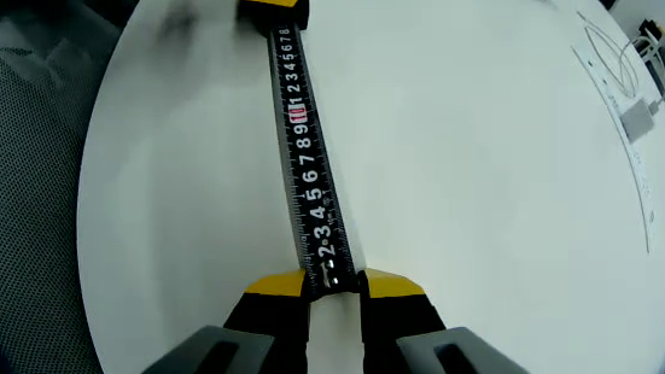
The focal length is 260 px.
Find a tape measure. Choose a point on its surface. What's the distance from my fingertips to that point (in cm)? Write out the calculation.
Where the fingertips would meet: pixel (334, 267), depth ≈ 12.5 cm
Tape measure: pixel (313, 200), depth ≈ 12.8 cm
Forward = object depth - fingertip depth = 12.8 - 12.5 = 0.3 cm
Right of the fingertips ≈ -1.1 cm
Down from the fingertips ≈ -3.6 cm
Total distance = sqrt(forward^2 + right^2 + down^2) = sqrt(0.3^2 + (-1.1)^2 + (-3.6)^2) = 3.8 cm
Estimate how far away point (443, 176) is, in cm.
14.4
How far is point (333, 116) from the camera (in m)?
0.162
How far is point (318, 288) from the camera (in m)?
0.107
